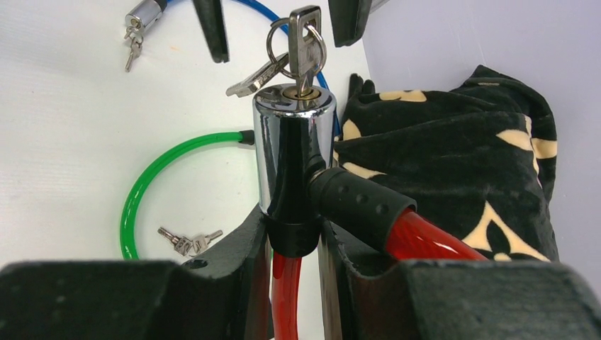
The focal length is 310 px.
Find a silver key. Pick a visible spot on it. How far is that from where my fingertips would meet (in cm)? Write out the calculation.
Where the fingertips would meet: pixel (295, 205), depth ≈ 15.0 cm
Silver key: pixel (201, 241), depth ≈ 35.6 cm
Forward = object depth - fingertip depth = 35.6 - 15.0 = 20.6 cm
Right of the fingertips ≈ -11.2 cm
Down from the fingertips ≈ 6.5 cm
Distance = sqrt(forward^2 + right^2 + down^2) = sqrt(20.6^2 + (-11.2)^2 + 6.5^2) = 24.3 cm
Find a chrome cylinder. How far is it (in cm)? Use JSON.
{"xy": [293, 120], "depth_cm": 8.1}
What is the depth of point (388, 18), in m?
0.77
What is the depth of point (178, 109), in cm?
38.2
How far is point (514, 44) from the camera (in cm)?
57.4
